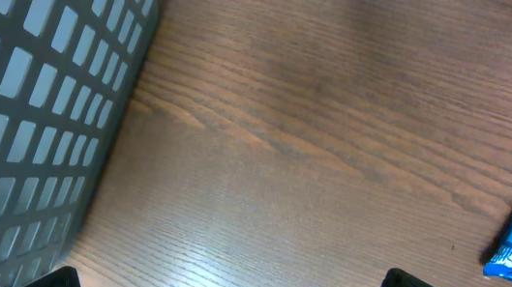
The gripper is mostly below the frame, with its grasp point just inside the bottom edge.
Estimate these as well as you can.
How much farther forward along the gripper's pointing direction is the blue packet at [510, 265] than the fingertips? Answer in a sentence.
Looking down the gripper's axis, the fingertips are behind the blue packet at [510, 265] by 5.3 inches.
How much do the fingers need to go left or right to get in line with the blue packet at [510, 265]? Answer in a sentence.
The left/right displacement of the blue packet at [510, 265] relative to the tool tip is 9.5 inches right.
